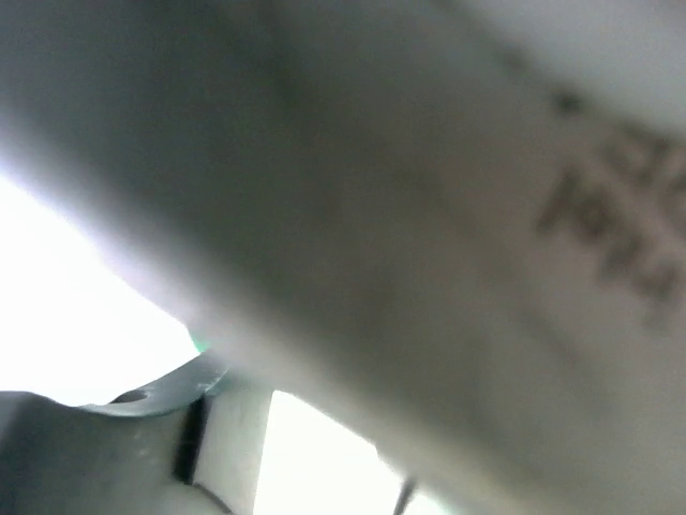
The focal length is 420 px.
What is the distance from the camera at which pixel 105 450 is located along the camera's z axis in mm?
52

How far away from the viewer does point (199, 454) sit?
0.259ft

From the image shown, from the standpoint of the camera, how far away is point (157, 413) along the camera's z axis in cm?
6.2

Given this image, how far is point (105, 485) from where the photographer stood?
5.3cm

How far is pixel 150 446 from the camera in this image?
2.31 inches

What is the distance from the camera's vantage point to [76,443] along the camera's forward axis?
0.047 m

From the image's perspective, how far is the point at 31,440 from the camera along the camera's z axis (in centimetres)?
4.0

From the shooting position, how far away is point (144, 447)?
0.188 ft
